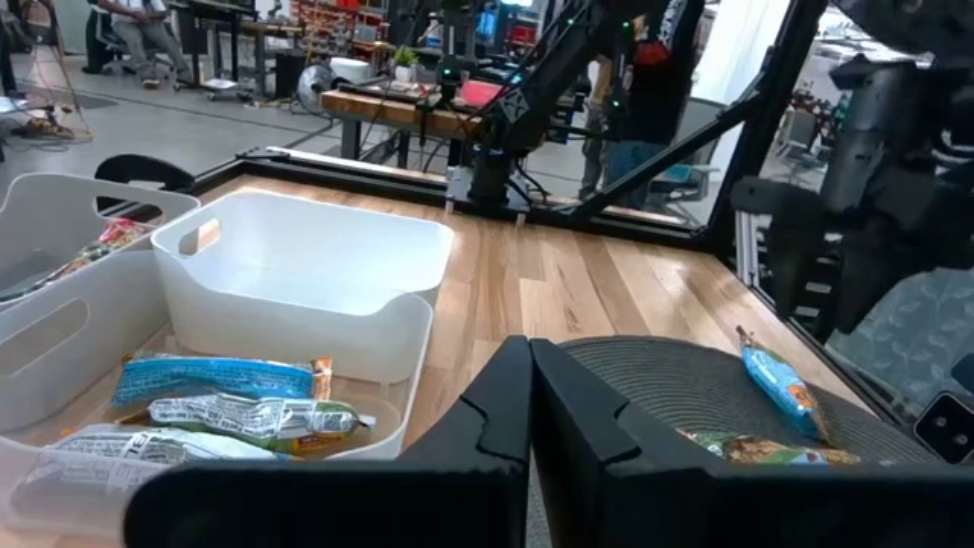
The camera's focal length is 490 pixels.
**In the gripper's own coordinates, how far up or down is the blue wrapper seen at [160, 375] from its approach axis?
1: down by 9.5 cm 2: up by 9.5 cm**
1

**How far left or right should I steer the arm to line up with the blue wrapper seen at [160, 375]?
1: left by 20.5 cm 2: right by 20.5 cm**
1

**What forward distance along the gripper's axis separates the fingertips from the blue wrapper seen at [160, 375]?
1: 15.3 cm 2: 37.2 cm 3: 23.8 cm**
1

